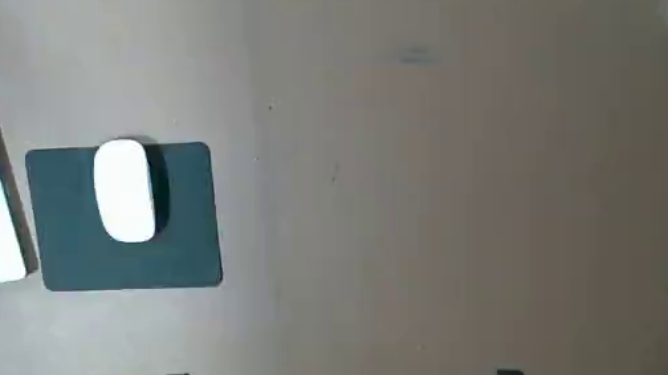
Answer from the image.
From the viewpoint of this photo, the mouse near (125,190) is 21.8 inches away.
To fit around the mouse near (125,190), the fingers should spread 2.5 inches.
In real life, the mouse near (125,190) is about 4.4 inches long.
